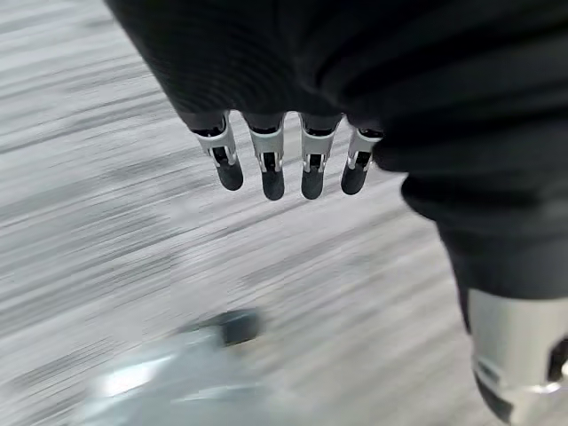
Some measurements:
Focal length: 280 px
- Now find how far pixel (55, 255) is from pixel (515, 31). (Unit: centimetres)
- 70 centimetres.
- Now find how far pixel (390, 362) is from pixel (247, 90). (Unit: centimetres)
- 68 centimetres.
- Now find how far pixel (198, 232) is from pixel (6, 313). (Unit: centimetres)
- 37 centimetres.
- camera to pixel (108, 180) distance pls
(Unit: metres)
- 0.58 metres.
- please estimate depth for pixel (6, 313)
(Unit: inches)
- 20 inches.
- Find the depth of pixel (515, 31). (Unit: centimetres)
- 4 centimetres.
